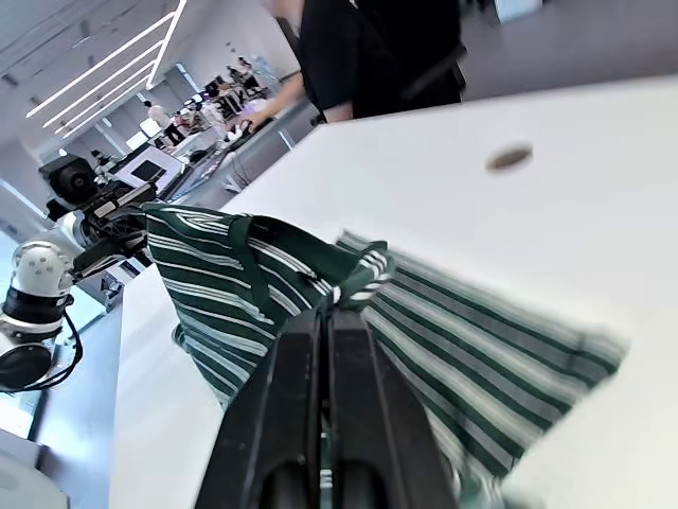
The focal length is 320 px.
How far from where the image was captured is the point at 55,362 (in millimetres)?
451

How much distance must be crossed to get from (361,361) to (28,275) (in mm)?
514

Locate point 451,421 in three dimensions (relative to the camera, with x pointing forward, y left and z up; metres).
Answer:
(0.231, -0.083, -0.103)

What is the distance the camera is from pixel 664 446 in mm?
176

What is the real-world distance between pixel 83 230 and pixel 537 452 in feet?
1.674

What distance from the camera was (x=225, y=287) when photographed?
0.635 feet

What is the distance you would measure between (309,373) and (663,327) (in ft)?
0.881

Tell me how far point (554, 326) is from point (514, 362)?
44 mm

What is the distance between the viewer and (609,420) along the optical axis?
196 millimetres

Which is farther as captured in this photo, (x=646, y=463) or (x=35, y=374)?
(x=35, y=374)

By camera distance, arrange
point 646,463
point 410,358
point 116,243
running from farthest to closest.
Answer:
point 116,243
point 410,358
point 646,463

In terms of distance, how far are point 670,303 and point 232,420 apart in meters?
0.297

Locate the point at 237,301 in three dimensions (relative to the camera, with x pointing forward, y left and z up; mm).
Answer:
(192, 59, -14)

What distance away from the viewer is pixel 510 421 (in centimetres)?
21.4

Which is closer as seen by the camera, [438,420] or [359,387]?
[359,387]

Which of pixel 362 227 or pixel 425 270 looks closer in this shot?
pixel 425 270

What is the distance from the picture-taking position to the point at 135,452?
38.3 centimetres

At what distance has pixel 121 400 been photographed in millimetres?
469

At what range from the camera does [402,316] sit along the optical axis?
319 millimetres

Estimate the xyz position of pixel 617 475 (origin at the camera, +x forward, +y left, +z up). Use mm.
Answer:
(179, -160, -112)

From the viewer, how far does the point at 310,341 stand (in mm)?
75

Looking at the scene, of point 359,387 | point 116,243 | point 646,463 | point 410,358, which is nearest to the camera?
point 359,387

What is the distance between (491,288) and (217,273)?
0.237 m
